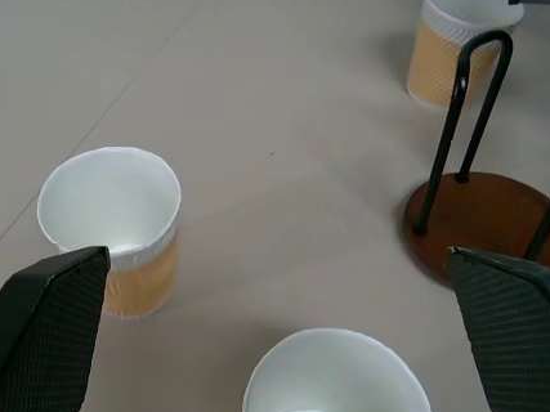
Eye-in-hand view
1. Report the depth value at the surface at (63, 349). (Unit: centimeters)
7.4 centimeters
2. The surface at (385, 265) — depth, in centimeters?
34.1 centimeters
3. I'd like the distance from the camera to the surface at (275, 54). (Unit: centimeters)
47.1 centimeters
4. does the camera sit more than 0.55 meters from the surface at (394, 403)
no
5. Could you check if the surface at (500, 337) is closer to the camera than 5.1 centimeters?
no
